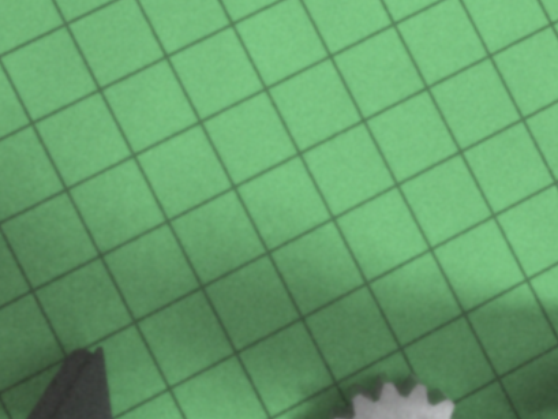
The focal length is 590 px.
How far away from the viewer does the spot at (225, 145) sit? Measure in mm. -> 123 millimeters.
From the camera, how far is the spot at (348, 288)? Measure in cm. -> 12.2 centimeters.
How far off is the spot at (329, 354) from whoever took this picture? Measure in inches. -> 4.8 inches.
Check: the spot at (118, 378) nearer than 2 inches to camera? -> No.
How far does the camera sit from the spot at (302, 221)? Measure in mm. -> 123 millimeters.
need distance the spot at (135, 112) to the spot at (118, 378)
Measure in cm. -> 5.4 centimeters.
